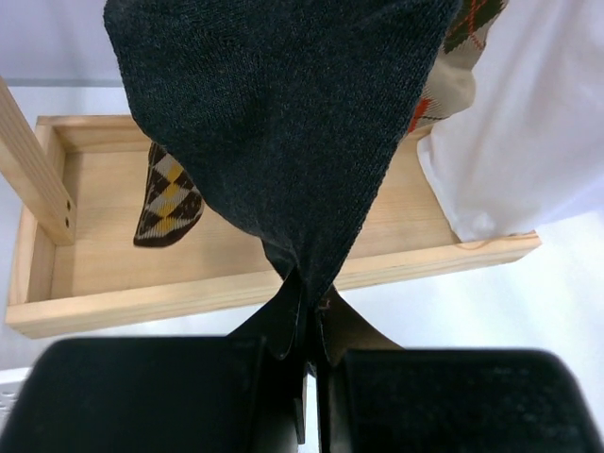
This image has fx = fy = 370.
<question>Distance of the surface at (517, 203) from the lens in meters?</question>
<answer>0.423 metres</answer>
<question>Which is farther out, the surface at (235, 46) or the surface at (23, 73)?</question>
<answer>The surface at (23, 73)</answer>
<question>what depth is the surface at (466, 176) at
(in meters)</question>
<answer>0.492 metres</answer>
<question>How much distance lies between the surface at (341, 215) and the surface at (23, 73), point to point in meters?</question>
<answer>0.612 metres</answer>
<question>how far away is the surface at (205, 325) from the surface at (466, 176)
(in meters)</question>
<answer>0.378 metres</answer>
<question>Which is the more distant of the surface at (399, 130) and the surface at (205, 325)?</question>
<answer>The surface at (205, 325)</answer>
